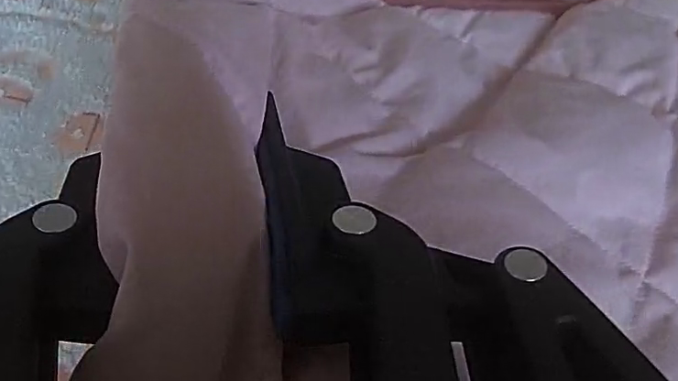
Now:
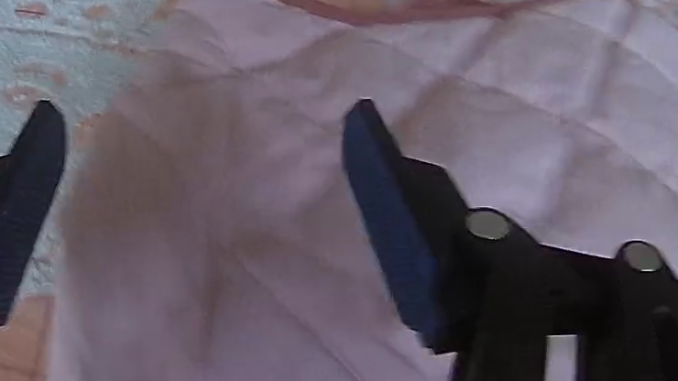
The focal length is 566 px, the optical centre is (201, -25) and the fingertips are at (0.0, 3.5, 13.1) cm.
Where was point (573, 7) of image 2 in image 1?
out of view
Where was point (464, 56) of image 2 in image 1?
[521, 45]
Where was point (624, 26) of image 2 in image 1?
out of view
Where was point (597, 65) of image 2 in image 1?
out of view
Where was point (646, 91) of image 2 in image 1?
out of view
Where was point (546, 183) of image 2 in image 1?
[663, 180]
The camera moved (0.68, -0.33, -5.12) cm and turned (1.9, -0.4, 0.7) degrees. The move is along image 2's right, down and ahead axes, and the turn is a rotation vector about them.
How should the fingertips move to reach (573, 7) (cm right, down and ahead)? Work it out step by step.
Match in image 1: out of view, so can't triangulate
Estimated depth ≈ 26.2 cm
Right of the camera ≈ 20.5 cm
Down from the camera ≈ 1.8 cm
Offset = (right, down, depth) − fingertips = (20.5, 1.8, 26.2) − (0.0, 3.5, 13.1) = (20.5, -1.7, 13.1) cm
Between the fingers? no
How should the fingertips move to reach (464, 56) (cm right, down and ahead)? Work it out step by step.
Match in image 1: (521, 45)
Lens distortion: too large to triangulate
Estimated depth ≈ 24.1 cm
Right of the camera ≈ 12.2 cm
Down from the camera ≈ 3.8 cm
Offset = (right, down, depth) − fingertips = (12.2, 3.8, 24.1) − (0.0, 3.5, 13.1) = (12.2, 0.3, 11.0) cm
Between the fingers? no
